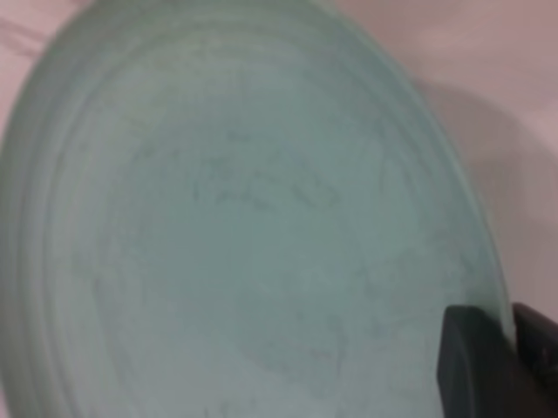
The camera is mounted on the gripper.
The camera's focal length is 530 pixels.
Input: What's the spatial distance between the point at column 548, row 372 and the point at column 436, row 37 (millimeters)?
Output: 180 millimeters
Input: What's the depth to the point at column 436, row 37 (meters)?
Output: 0.244 meters
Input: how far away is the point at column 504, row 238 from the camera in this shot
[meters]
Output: 0.223 meters
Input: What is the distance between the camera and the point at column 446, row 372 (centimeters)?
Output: 10.3 centimeters
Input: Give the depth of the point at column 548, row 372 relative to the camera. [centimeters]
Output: 10.5 centimeters
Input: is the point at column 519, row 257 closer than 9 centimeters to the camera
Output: No
